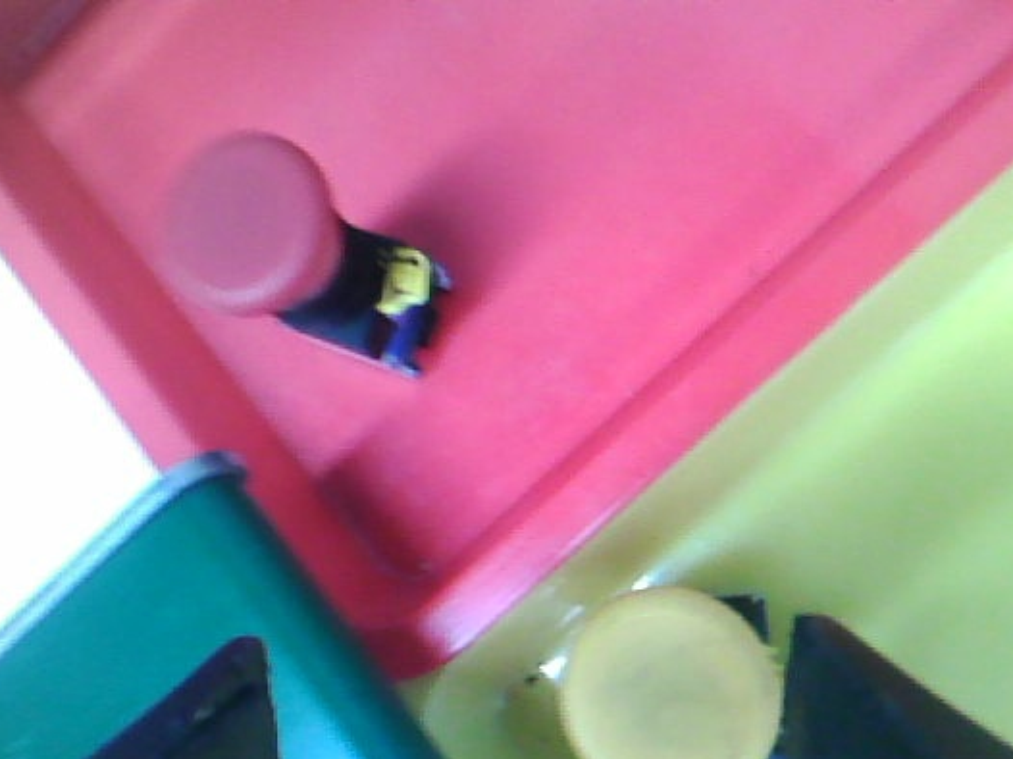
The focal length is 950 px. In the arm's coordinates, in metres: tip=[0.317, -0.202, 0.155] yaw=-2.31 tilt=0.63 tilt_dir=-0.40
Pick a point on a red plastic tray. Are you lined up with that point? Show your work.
Red plastic tray: at (659, 191)
Where the gripper would land if it went straight down: (615, 687)
Offset right in the picture: about 0.007 m
Offset up in the picture: about 0.127 m
Picture right, in the arm's axes = (cos(yaw), sin(yaw)) = (cos(-2.31), sin(-2.31)) = (-0.674, -0.739)
Picture up, in the arm's axes = (-sin(yaw), cos(yaw)) = (0.739, -0.674)
Move = offset right * picture right + offset up * picture up = 0.007 * (-0.674, -0.739) + 0.127 * (0.739, -0.674) = (0.089, -0.091) m
Target = tip + move = (0.317, -0.202) + (0.089, -0.091) = (0.406, -0.293) m
Distance to move = sqrt(0.089^2 + (-0.091)^2) = 0.127 m
Lined up (within 0.02 m)? 0.127 >= 0.02, so no
